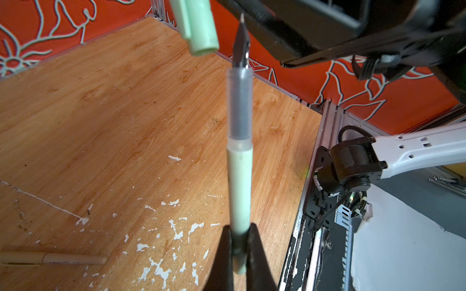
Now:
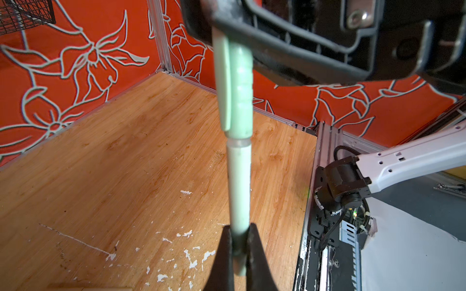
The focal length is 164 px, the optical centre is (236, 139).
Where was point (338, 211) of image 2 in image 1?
[336, 193]
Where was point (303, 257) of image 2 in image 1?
[296, 236]
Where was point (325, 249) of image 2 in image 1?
[319, 230]
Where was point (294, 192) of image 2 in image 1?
[293, 170]
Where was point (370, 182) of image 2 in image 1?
[385, 166]
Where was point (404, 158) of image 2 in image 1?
[430, 144]
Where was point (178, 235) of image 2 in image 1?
[162, 203]
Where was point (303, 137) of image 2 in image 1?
[307, 114]
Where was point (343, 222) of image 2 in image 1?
[341, 204]
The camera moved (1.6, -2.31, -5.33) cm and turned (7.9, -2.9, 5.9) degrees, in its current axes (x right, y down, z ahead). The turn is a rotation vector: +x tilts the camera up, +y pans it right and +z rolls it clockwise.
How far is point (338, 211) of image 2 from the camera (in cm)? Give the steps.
Match in image 1: (336, 193)
Lens distortion: small, but non-square pixels can throw off triangulation
Depth by eye ≈ 41.6 cm
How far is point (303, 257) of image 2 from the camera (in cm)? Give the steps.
Match in image 1: (296, 236)
Lens distortion: small, but non-square pixels can throw off triangulation
Depth by eye ≈ 36.2 cm
